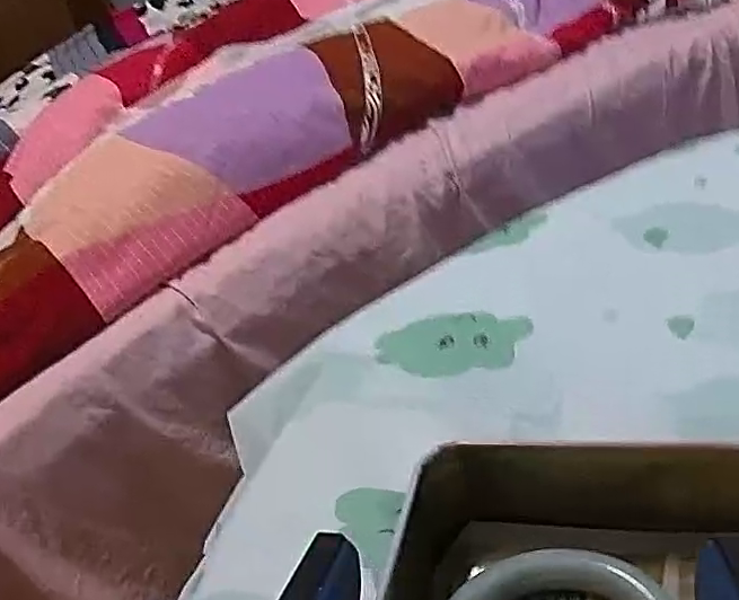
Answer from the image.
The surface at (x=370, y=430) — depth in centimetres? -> Roughly 26.2 centimetres.
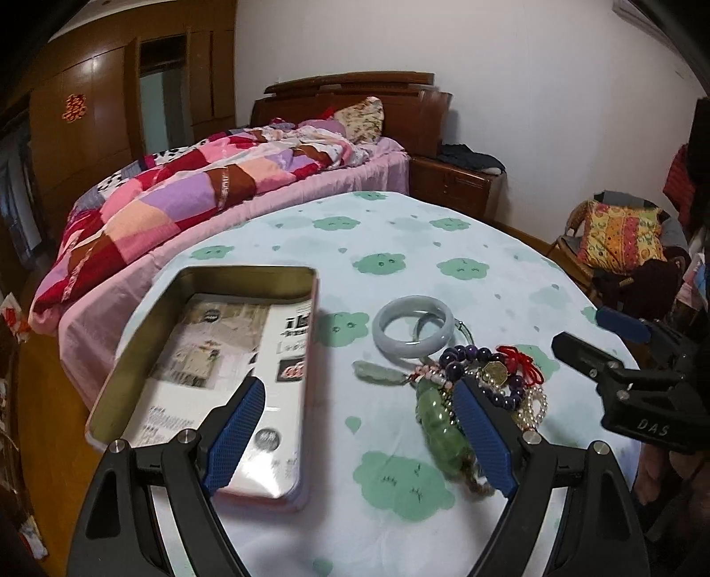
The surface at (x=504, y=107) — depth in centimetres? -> Roughly 122.6 centimetres.
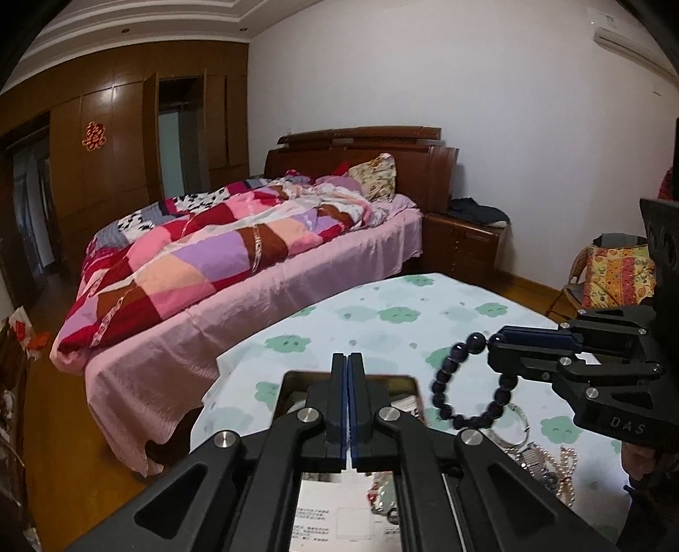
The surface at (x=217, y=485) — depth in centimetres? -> Roughly 4.5 centimetres.
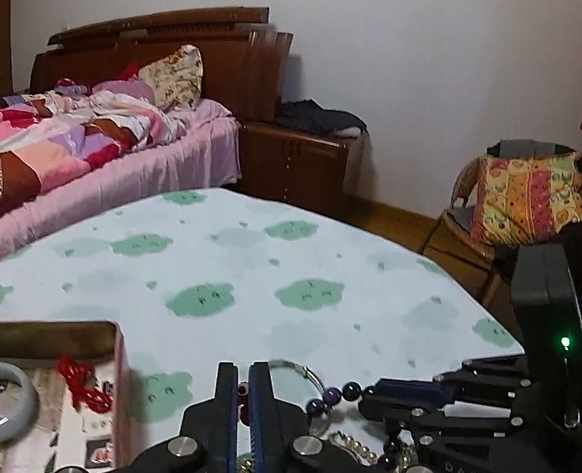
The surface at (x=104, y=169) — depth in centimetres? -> Roughly 105.0 centimetres.
